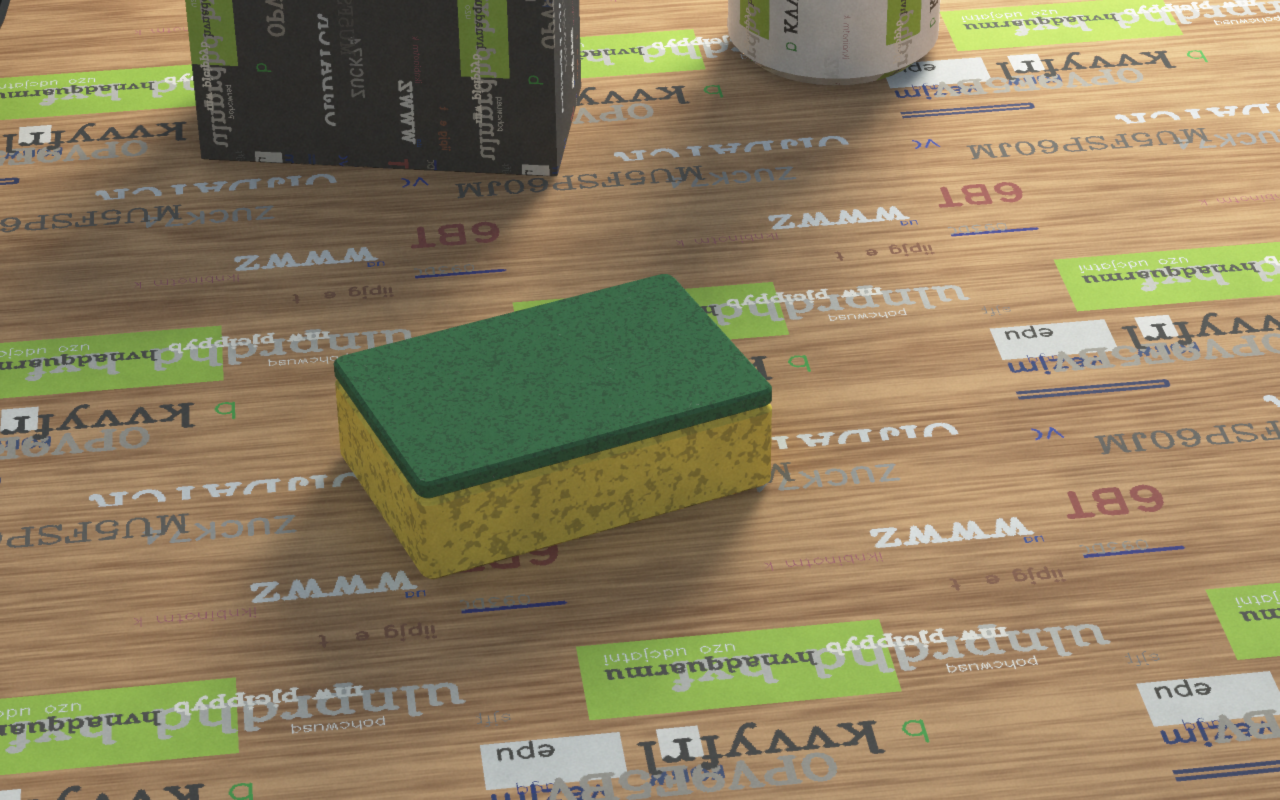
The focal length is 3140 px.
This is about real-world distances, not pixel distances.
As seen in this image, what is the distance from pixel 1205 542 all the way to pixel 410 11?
0.334 metres

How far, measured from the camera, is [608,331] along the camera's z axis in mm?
951

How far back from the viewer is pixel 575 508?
915 mm

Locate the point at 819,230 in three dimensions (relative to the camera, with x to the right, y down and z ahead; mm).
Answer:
(61, -58, 1067)

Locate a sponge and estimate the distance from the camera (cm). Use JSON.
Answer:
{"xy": [552, 423], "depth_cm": 91.1}

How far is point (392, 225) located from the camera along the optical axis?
42.24 inches

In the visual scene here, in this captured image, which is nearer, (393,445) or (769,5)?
(393,445)

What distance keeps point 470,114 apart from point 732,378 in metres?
0.203

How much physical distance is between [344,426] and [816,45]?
0.280 m

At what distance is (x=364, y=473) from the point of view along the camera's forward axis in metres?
0.938

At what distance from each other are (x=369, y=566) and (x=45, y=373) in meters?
0.151

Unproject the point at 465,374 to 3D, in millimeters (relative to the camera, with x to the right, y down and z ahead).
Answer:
(-52, -8, 933)

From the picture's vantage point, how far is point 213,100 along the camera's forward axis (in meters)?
1.096

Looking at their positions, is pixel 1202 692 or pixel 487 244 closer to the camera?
pixel 1202 692

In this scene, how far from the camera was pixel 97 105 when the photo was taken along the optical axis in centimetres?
114.5

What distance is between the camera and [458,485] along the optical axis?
0.892 m

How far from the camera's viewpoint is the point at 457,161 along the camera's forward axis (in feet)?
3.606
